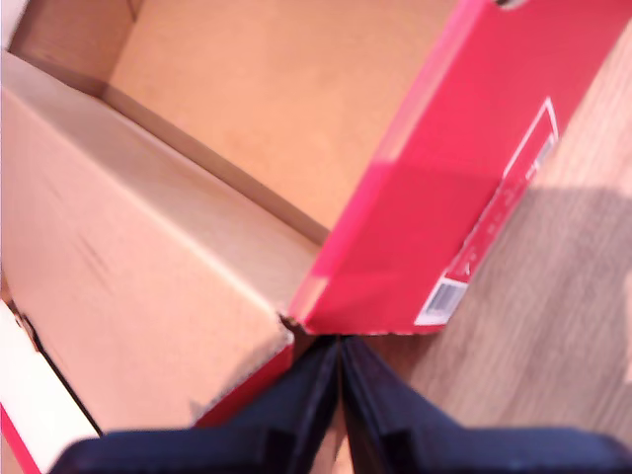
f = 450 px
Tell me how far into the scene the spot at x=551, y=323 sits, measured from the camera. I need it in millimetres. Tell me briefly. 175mm from the camera.
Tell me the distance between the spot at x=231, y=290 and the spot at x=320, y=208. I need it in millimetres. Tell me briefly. About 121mm.
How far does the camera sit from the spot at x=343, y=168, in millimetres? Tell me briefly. Roughly 229mm.
